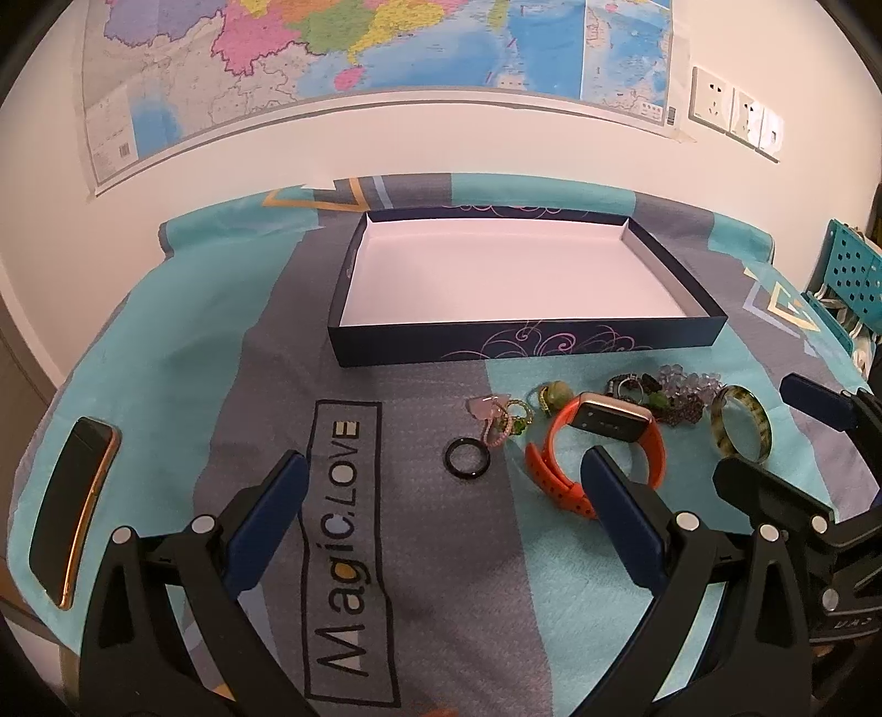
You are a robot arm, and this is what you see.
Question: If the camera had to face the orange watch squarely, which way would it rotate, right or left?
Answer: right

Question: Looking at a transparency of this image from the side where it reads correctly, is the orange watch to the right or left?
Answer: right

